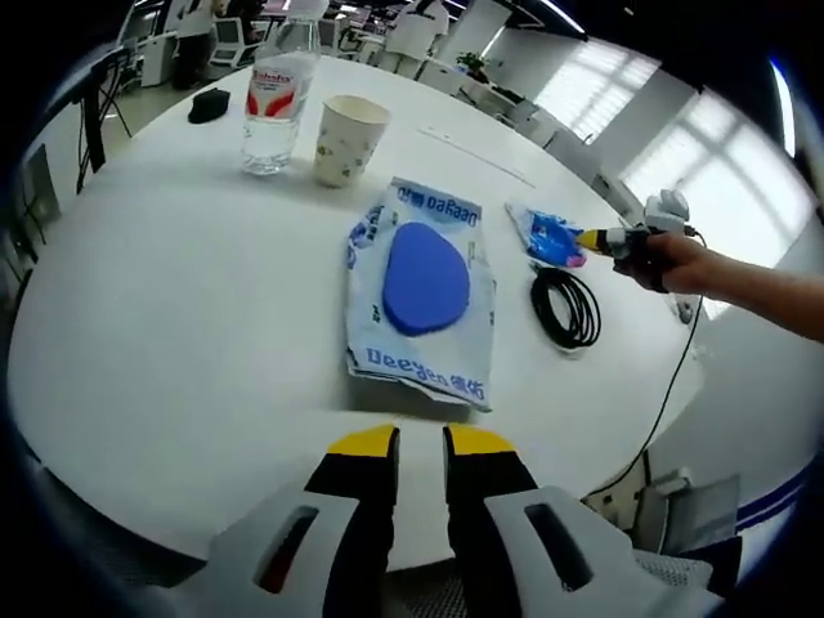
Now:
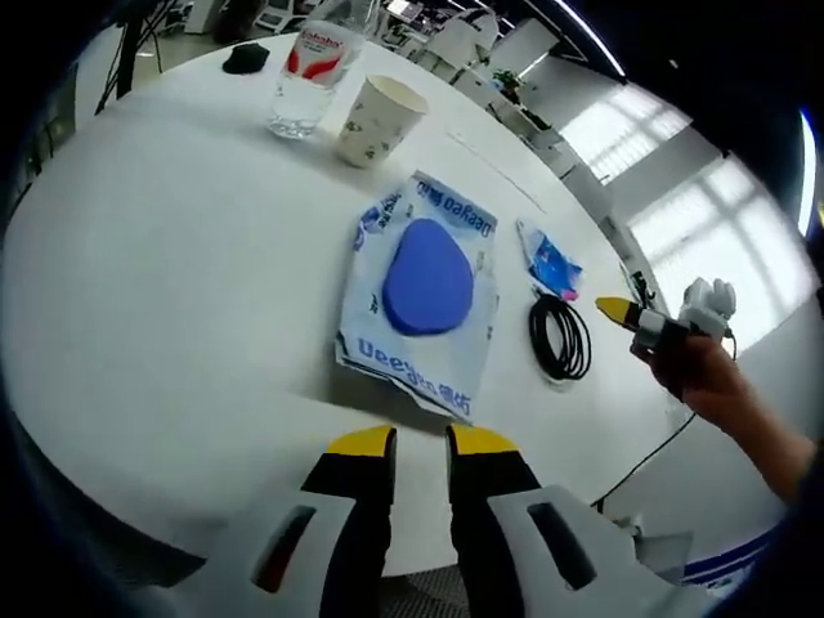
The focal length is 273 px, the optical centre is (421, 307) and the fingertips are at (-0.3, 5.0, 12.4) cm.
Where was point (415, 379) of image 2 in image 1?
[424, 375]
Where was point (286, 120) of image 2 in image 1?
[260, 158]
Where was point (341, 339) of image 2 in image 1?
[350, 352]
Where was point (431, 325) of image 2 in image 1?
[433, 322]
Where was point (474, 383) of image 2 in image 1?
[484, 368]
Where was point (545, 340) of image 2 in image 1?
[550, 313]
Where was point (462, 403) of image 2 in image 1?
[476, 389]
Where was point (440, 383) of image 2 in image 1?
[451, 374]
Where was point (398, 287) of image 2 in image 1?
[395, 294]
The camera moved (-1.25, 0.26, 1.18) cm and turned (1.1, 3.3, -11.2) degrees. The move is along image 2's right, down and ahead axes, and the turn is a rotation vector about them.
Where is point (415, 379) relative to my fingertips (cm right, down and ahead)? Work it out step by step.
Same point in image 1: (424, 375)
Lens distortion: small
Without the rotation = (424, 375) rotated by (-1.1, -3.3, 11.2) degrees = (394, 378)
Disparity in x = 394 - 415 = -21 px
Pixels from centre = 394 - 421 = -27 px
Depth = (focal length · move right - pixels from centre · move ahead) / disparity = (273 · (-1.25) - (-27) · 1.18) / (-21) = (-341.25 - (-31.86)) / (-21) = -309.39 / (-21) = 14.7 cm
Right of the camera = (x - centre x) · depth / focal length = (415 - 421) · 14.7 / 273 = -0.3 cm
Down from the camera = (y - centre y) · depth / focal length = (379 - 307) · 14.7 / 273 = 3.9 cm
From the fingertips = (right, down, depth) - fingertips = (-0.3, 3.9, 14.7) - (-0.3, 5.0, 12.4) = (0.0, -1.1, 2.3) cm
Is that point where the fingertips would close? no
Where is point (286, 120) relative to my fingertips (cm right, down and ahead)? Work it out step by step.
Same point in image 1: (260, 158)
Lens distortion: too large to triangulate
Estimated depth ≈ 17.5 cm
Right of the camera ≈ -11.9 cm
Down from the camera ≈ -16.4 cm
From the fingertips = (right, down, depth) - fingertips = (-11.9, -16.4, 17.5) - (-0.3, 5.0, 12.4) = (-11.6, -21.4, 5.1) cm
Is that point where the fingertips would close? no
